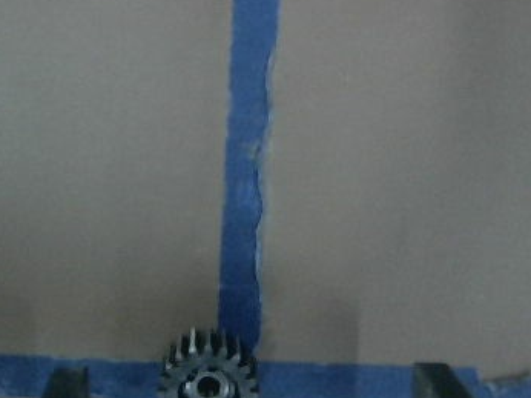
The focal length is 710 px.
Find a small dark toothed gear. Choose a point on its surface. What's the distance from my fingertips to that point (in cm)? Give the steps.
Where the fingertips would meet: at (248, 395), depth ≈ 16.0 cm
Small dark toothed gear: at (207, 386), depth ≈ 15.7 cm
Forward = object depth - fingertip depth = 15.7 - 16.0 = -0.3 cm
Right of the fingertips ≈ -0.9 cm
Down from the fingertips ≈ -0.3 cm
Total distance = √(forward² + right² + down²) = √((-0.3)² + (-0.9)² + (-0.3)²) = 1.0 cm
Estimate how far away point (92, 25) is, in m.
0.154
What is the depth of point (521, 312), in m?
0.161
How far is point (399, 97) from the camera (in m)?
0.156
